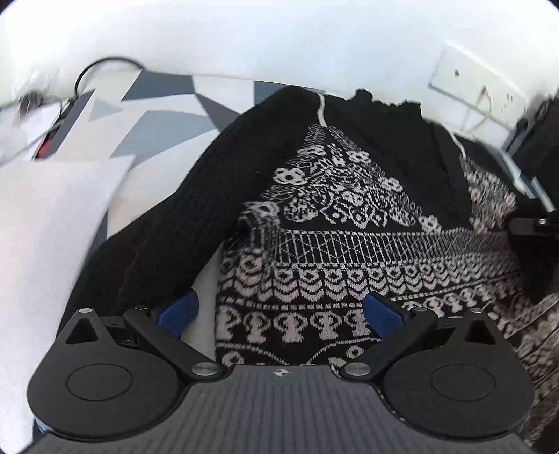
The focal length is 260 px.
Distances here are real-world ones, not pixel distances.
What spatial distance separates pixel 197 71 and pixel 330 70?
20.8 centimetres

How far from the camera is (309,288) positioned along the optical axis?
0.17m

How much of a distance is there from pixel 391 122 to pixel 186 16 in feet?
1.10

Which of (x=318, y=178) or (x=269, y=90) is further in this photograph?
(x=269, y=90)

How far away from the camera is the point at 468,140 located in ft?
1.17

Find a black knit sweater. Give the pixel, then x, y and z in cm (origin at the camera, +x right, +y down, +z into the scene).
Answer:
(332, 216), at (4.1, -1.1, 20.4)

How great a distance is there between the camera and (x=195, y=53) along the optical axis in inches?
12.32

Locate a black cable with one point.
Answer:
[116,59]

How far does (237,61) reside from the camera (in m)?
0.33

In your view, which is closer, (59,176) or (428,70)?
(59,176)

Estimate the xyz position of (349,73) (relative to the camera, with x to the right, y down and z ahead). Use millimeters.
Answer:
(111, -252, 352)

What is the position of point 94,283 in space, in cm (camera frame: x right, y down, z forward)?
(-11.5, 3.3, 12.9)

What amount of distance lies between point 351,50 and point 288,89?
17.7 cm

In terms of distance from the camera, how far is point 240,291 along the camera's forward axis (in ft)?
0.47

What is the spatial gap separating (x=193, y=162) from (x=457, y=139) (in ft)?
1.36

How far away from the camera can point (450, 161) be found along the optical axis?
0.30m

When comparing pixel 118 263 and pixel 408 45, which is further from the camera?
pixel 408 45

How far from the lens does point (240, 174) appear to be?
0.18m

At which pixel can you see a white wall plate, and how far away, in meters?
[479, 87], 0.333 meters

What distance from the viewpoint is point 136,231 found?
0.15 meters
